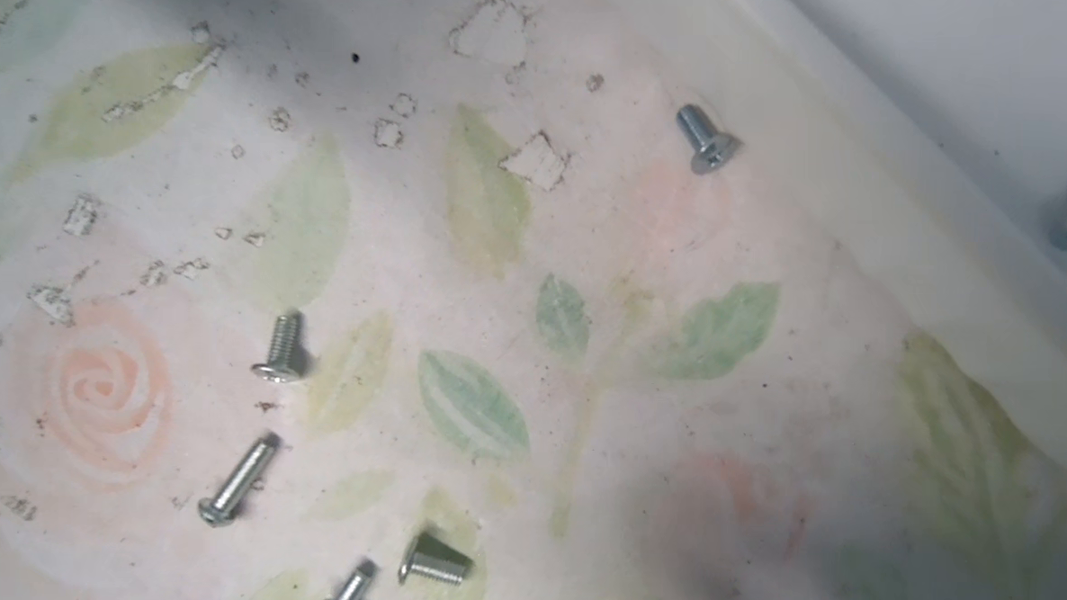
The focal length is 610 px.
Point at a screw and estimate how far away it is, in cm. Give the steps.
Location: (217, 507)
Edges: (206, 521), (277, 442)
Size in pixels = √((277 - 206)² + (521 - 442)²) = 106 px
Actual size ≈ 2.7 cm
Depth = focal length × actual size / size in pixels = 610 × 2.7 / 106 = 15.5 cm
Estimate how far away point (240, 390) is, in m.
0.170
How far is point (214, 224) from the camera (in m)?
0.174
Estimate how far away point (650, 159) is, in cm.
16.4
